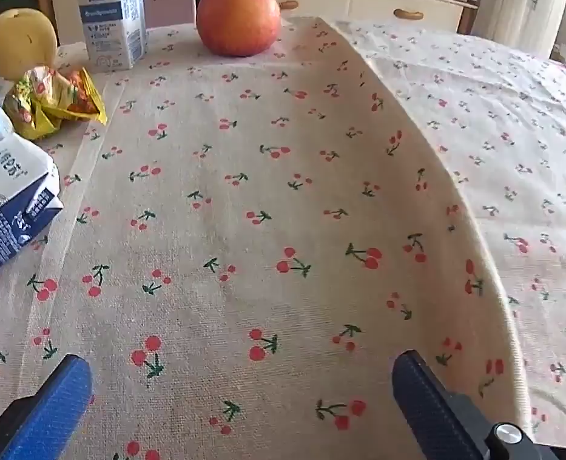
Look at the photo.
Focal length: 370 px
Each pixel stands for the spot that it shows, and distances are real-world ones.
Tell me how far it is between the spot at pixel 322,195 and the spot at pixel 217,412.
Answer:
12.3 centimeters
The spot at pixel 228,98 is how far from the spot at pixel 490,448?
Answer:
25.6 centimeters
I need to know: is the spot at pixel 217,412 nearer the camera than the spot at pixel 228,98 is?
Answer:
Yes
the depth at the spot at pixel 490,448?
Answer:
6.3 centimeters
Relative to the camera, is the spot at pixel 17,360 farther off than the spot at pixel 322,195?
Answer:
No
